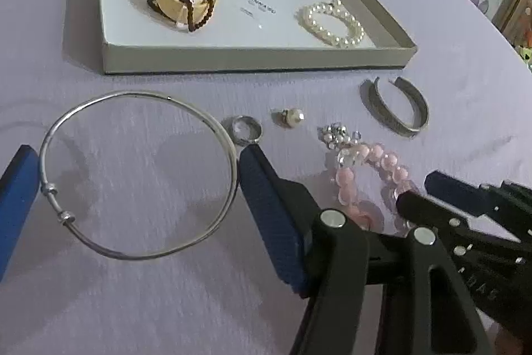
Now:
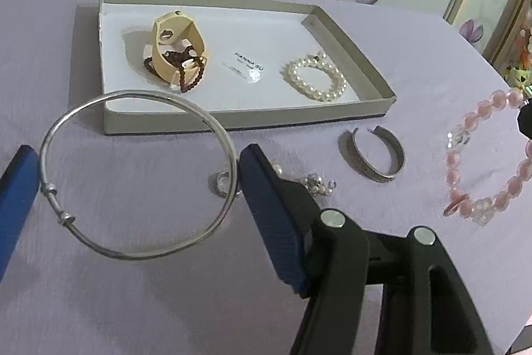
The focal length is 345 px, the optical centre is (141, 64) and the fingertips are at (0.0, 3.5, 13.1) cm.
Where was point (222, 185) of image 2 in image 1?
[239, 131]
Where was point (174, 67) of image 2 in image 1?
[181, 2]
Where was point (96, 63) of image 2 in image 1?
[95, 1]
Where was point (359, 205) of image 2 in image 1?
[385, 159]
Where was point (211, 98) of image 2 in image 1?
[222, 38]
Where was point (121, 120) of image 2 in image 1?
[122, 55]
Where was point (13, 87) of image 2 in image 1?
[4, 30]
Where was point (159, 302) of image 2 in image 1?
[163, 275]
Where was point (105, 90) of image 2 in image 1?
[104, 27]
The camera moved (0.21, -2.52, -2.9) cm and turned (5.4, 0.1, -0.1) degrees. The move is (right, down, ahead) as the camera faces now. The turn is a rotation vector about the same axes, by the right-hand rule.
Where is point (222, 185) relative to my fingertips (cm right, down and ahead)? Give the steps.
In image 1: (239, 131)
Lens distortion: too large to triangulate
Estimated depth: about 23.1 cm
Right of the camera: about 5.8 cm
Down from the camera: about 8.6 cm
Offset = (right, down, depth) - fingertips = (5.8, 8.6, 23.1) - (0.0, 3.5, 13.1) = (5.8, 5.1, 10.0) cm
Between the fingers? no
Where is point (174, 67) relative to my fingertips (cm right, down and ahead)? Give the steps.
In image 1: (181, 2)
Lens distortion: small
With the camera's turn undone = (181, 2) rotated by (-5.4, -0.1, 0.1) degrees = (180, 35)
Parallax in y = 35 - 67 = -32 px
Pixels from centre = 35 - 64 = -29 px
Depth = (focal length * move down - pixels from centre * move ahead) / parallax = (345 * (-2.52) - (-29) * (-2.9)) / (-32) = (-869.4 - 84.1) / (-32) = -953.5 / (-32) = 29.8 cm
Right of the camera = (x - centre x) * depth / focal length = (174 - 141) * 29.8 / 345 = 2.9 cm
Down from the camera = (y - centre y) * depth / focal length = (67 - 64) * 29.8 / 345 = 0.3 cm
Offset = (right, down, depth) - fingertips = (2.9, 0.3, 29.8) - (0.0, 3.5, 13.1) = (2.9, -3.2, 16.7) cm
Between the fingers? no
